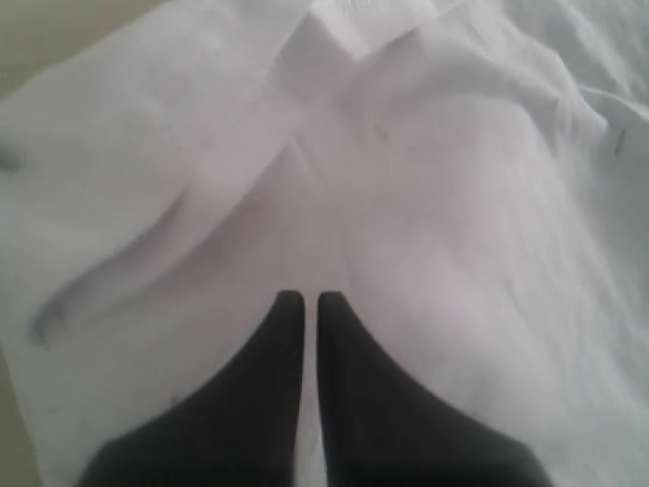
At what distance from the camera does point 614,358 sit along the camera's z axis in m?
0.227

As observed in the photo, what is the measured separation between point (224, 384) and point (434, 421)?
0.102 ft

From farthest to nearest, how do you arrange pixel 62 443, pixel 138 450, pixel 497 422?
pixel 497 422 > pixel 62 443 > pixel 138 450

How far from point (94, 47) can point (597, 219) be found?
0.230m

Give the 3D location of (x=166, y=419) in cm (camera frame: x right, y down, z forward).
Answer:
(-1.9, 2.5, 6.3)

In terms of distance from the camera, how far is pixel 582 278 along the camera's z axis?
9.12 inches

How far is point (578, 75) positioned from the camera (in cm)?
24.2

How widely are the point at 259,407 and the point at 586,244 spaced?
8.43 inches

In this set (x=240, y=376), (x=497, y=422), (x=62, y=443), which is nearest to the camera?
(x=240, y=376)

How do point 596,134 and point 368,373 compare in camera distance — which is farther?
point 596,134

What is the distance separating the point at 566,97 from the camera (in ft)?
0.777

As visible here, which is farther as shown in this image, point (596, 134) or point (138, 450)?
point (596, 134)

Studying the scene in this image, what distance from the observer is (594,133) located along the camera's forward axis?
0.237 metres

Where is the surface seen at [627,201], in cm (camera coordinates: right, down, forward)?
(14.3, -0.9, 23.7)

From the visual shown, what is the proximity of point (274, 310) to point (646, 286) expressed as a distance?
21.2cm

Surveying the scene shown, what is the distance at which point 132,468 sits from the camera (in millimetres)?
50

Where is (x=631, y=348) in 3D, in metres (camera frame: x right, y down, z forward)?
(0.141, 0.058, 0.231)

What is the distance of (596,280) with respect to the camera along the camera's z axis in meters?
0.233

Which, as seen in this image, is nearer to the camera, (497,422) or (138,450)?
(138,450)

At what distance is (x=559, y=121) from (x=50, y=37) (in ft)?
0.723

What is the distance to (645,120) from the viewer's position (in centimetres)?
22.9

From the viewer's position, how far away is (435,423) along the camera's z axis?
0.063 m

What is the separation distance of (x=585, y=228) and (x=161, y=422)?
8.98 inches
